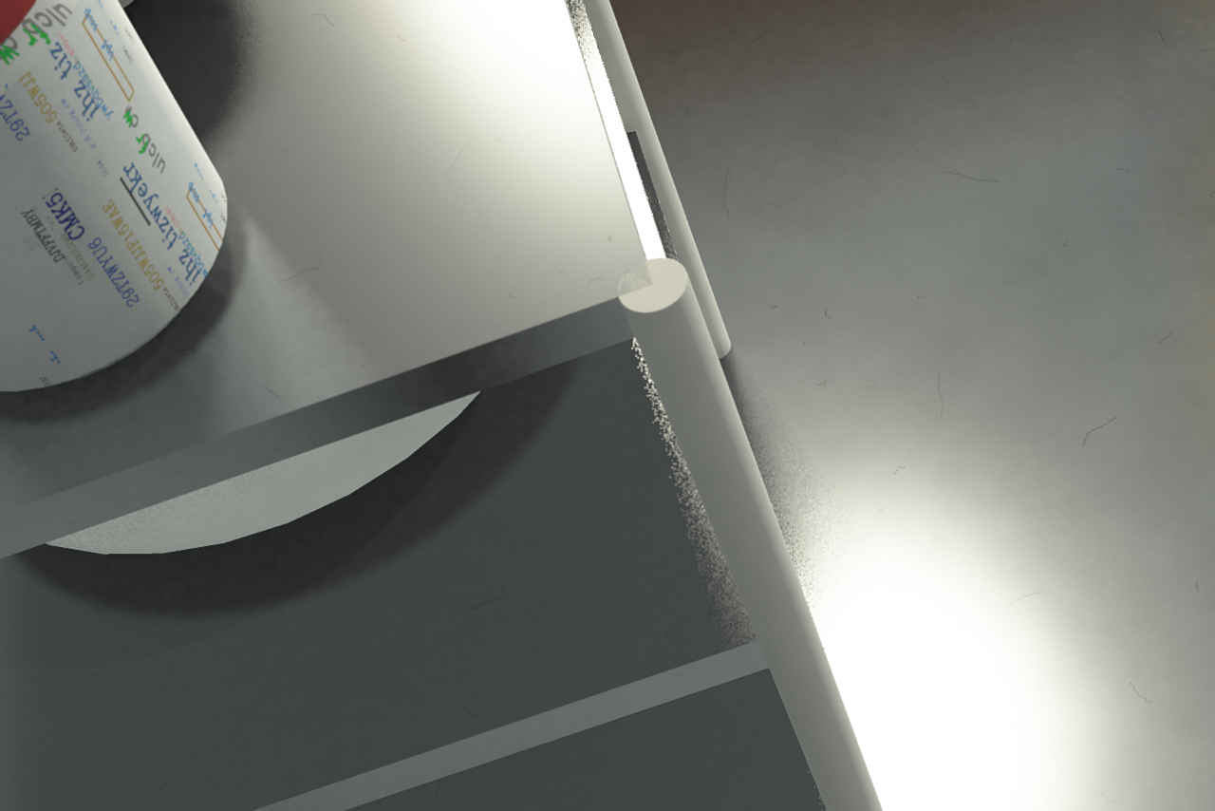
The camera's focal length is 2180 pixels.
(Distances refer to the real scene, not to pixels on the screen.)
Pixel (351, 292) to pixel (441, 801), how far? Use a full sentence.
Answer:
Measured point to point, pixel (351, 292) and pixel (441, 801) are 28.3 cm apart.
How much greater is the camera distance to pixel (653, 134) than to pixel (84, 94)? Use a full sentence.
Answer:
Seen from the camera, pixel (653, 134) lies further off than pixel (84, 94) by about 46.0 cm.
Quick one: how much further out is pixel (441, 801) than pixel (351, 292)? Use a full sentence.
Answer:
The front-to-back separation from pixel (351, 292) back to pixel (441, 801) is 23.7 cm.
